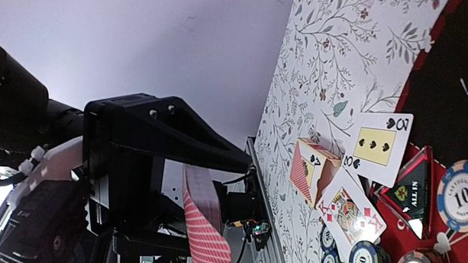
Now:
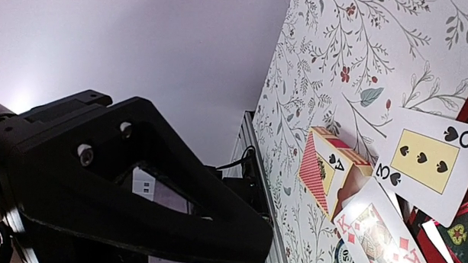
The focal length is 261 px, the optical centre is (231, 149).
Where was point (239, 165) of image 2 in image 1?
[242, 181]
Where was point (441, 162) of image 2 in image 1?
[385, 144]
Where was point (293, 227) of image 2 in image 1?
[288, 226]
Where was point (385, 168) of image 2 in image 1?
[350, 158]
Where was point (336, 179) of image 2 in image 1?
[315, 173]
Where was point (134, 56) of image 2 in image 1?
[151, 86]
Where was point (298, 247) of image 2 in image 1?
[292, 242]
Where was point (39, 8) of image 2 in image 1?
[68, 39]
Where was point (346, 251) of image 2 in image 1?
[328, 232]
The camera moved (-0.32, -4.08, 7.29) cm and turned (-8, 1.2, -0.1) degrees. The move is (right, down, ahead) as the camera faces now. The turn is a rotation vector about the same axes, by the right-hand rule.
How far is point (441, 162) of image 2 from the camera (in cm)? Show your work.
Match in image 1: (385, 144)
Lens distortion: too large to triangulate
Estimated depth ≈ 12.9 cm
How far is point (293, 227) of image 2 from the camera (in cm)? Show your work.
Match in image 1: (288, 226)
Lens distortion: small
Without the rotation = (288, 226) rotated by (8, -1.2, 0.1) degrees = (281, 188)
Disparity in y = 188 - 227 = -39 px
Pixels from centre = 188 - 149 = 39 px
Depth = (focal length * move down - pixels from centre * move ahead) / disparity = (261 * (-4.08) - 39 * 7.29) / (-39) = (-1064.88 - 284.31) / (-39) = -1349.19 / (-39) = 34.6 cm
